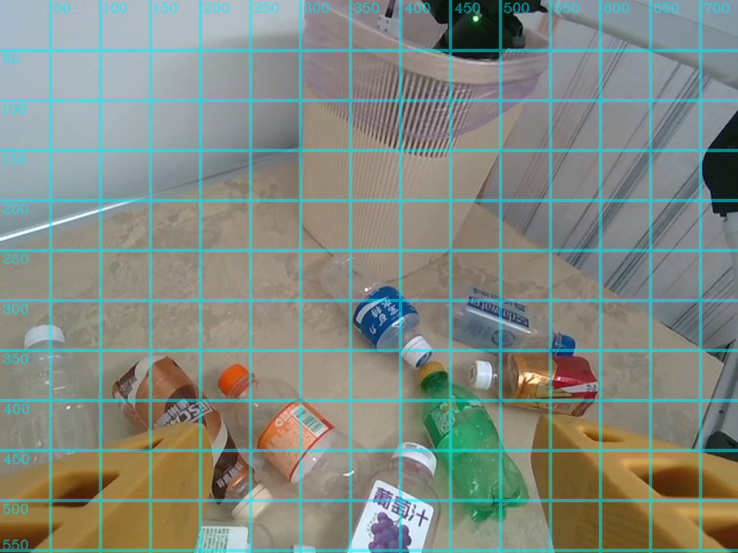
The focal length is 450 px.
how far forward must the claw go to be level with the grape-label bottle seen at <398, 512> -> 16.8 cm.
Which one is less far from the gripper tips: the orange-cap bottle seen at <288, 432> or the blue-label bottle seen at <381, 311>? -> The orange-cap bottle.
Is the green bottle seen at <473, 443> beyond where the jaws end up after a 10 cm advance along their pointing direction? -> Yes.
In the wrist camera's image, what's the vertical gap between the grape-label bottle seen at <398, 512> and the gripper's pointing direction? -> Down: 25.8 cm.
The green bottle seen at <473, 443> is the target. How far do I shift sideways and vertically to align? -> Right: 9.6 cm, down: 24.3 cm.
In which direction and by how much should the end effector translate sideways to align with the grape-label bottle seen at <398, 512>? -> Right: 2.5 cm.
